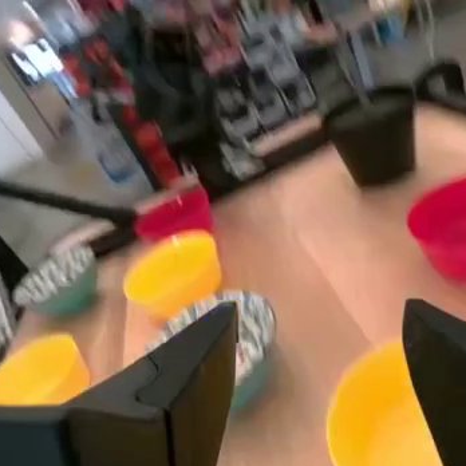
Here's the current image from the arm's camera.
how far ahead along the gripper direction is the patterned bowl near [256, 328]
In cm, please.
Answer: 21.1 centimeters
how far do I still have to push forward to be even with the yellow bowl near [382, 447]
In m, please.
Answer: 0.119 meters
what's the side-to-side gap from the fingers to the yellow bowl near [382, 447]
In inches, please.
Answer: Right: 2.3 inches
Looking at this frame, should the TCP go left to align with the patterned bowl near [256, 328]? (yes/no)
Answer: Yes
